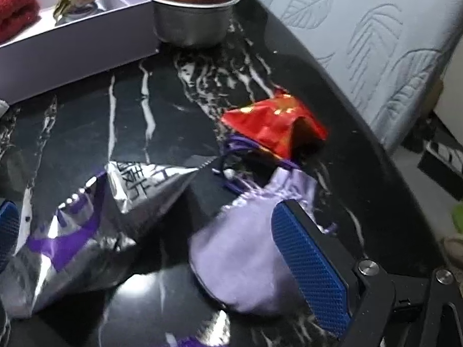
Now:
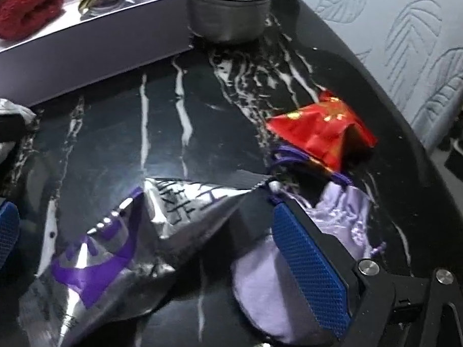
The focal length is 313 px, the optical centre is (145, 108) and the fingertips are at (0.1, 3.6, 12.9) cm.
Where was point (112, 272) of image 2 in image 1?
[80, 242]
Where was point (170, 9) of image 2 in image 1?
[138, 16]
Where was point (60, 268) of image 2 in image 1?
[34, 240]
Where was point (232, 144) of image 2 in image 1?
[191, 137]
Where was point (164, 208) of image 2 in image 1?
[125, 186]
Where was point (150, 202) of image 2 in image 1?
[113, 181]
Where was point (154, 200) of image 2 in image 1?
[116, 180]
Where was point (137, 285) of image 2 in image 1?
[103, 258]
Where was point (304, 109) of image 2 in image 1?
[256, 104]
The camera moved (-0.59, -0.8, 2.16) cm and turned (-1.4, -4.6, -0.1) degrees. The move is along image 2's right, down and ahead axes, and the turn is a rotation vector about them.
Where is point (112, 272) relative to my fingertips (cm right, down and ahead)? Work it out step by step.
Same point in image 1: (80, 242)
Lens distortion: too large to triangulate
Estimated depth ~ 11.0 cm
Right of the camera ~ -1.3 cm
Down from the camera ~ 6.4 cm
From the fingertips = (right, down, depth) - fingertips = (-1.3, 6.4, 11.0) - (0.1, 3.6, 12.9) = (-1.4, 2.8, -1.9) cm
Between the fingers? no
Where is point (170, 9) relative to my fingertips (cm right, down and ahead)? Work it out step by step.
Same point in image 1: (138, 16)
Lens distortion: small
Corrected for the turn = (138, 16) rotated by (1.4, 4.6, 0.1) degrees = (163, 7)
Shift in x = 163 - 170 = -7 px, too small to triangulate
Estimated depth ~ 26.1 cm
Right of the camera ~ 2.2 cm
Down from the camera ~ -8.6 cm
From the fingertips = (right, down, depth) - fingertips = (2.2, -8.6, 26.1) - (0.1, 3.6, 12.9) = (2.1, -12.2, 13.2) cm
Between the fingers? no
